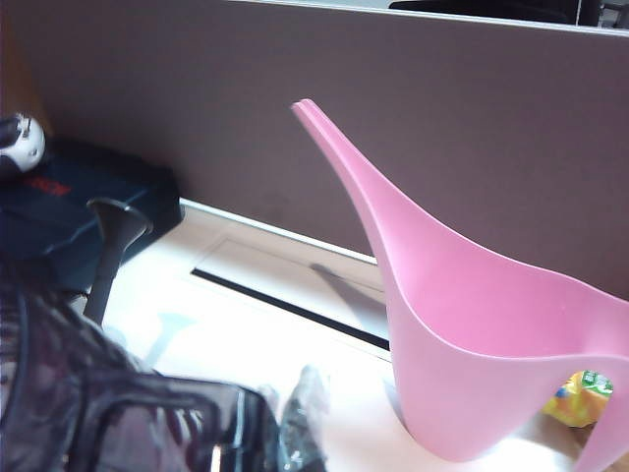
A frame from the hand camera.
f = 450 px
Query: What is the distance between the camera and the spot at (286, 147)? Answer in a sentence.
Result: The spot at (286, 147) is at a depth of 0.604m.
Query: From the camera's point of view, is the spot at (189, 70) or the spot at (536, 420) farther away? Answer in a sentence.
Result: Of the spot at (536, 420) and the spot at (189, 70), the one farther from the camera is the spot at (189, 70).
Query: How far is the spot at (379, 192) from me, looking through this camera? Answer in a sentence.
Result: The spot at (379, 192) has a depth from the camera of 0.373m.
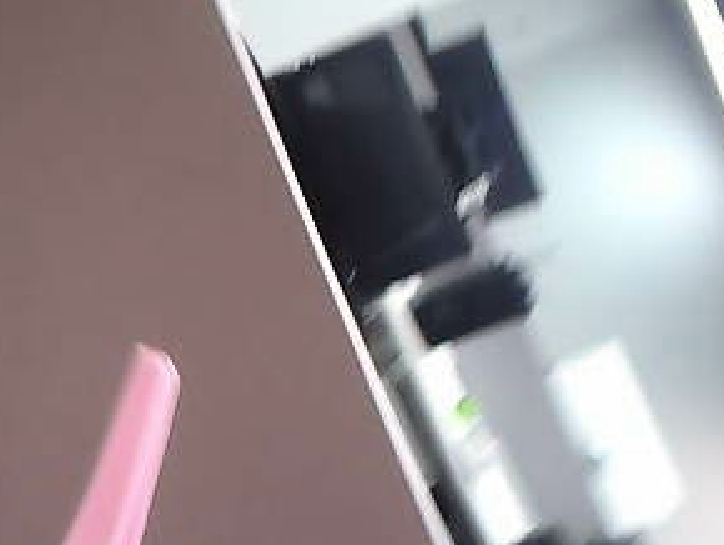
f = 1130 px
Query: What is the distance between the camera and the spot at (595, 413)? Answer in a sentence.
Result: The spot at (595, 413) is at a depth of 3.821m.
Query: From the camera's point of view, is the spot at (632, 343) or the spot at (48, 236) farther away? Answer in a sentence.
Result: Of the spot at (48, 236) and the spot at (632, 343), the one farther from the camera is the spot at (632, 343).
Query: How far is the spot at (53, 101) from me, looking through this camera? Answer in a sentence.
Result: The spot at (53, 101) has a depth from the camera of 0.568m.
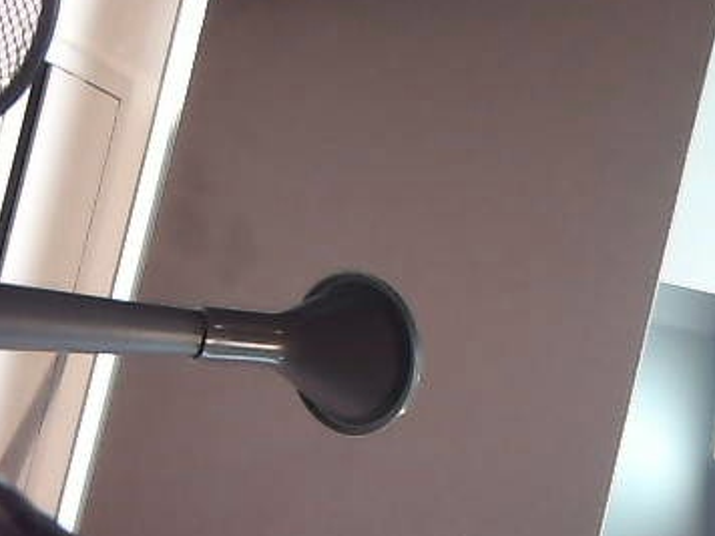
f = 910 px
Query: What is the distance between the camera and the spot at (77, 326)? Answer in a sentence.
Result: The spot at (77, 326) is at a depth of 0.261m.
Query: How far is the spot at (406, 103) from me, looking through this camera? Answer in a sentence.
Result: The spot at (406, 103) has a depth from the camera of 0.586m.
